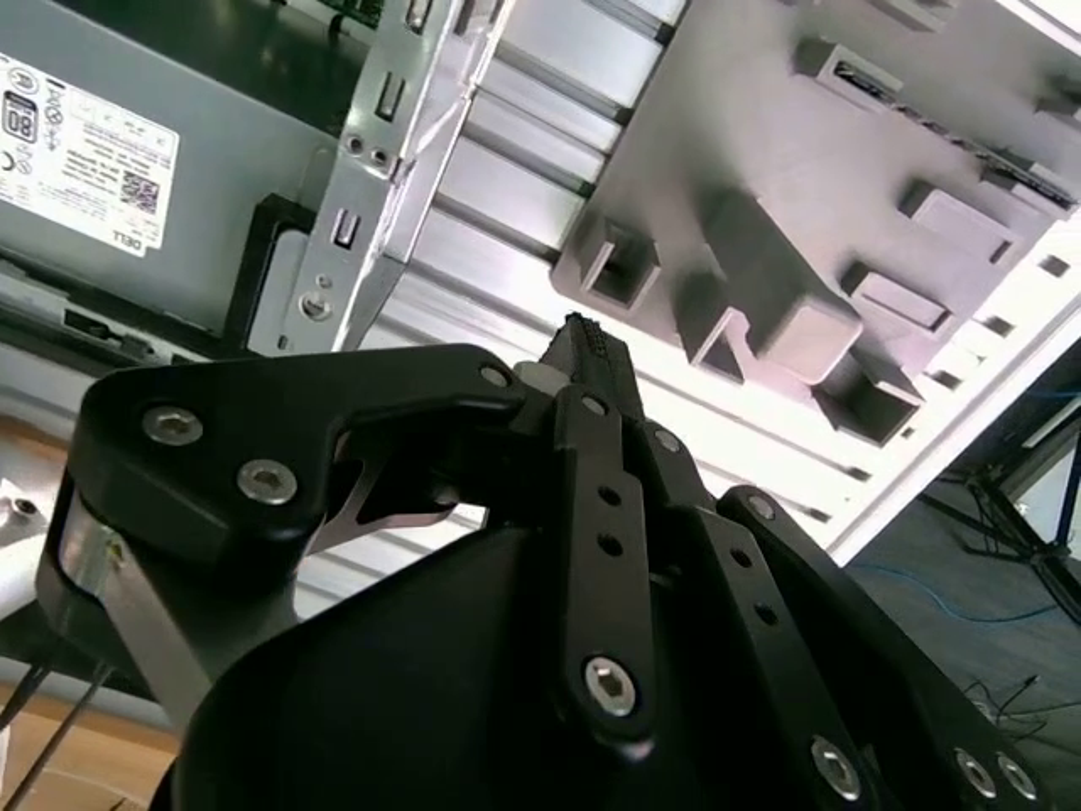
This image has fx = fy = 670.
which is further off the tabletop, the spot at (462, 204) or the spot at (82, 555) The spot at (82, 555)
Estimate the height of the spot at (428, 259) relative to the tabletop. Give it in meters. About 0.000 m
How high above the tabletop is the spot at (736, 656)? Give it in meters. About 0.294 m
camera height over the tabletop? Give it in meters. About 0.344 m
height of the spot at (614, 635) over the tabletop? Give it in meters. About 0.298 m
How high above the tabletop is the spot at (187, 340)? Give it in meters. About 0.162 m
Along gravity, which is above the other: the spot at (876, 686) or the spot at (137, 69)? The spot at (876, 686)
